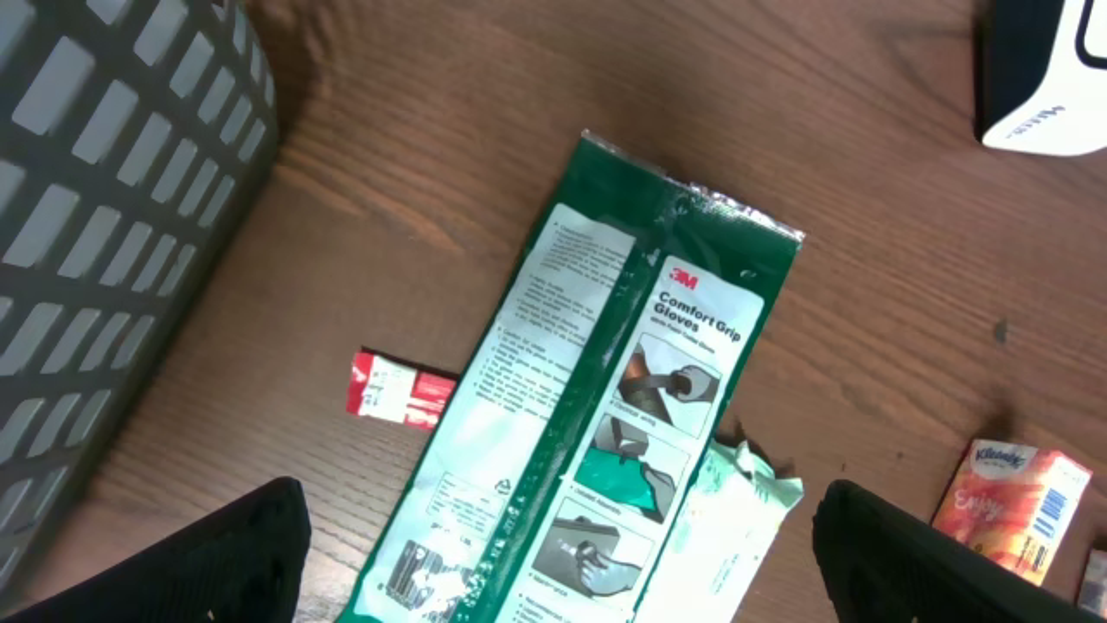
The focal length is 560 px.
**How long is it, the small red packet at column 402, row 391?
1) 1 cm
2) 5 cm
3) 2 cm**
2

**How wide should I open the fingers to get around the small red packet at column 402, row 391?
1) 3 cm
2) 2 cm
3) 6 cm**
1

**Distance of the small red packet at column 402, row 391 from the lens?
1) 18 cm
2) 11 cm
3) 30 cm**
3

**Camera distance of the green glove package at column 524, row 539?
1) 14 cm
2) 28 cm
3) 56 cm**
2

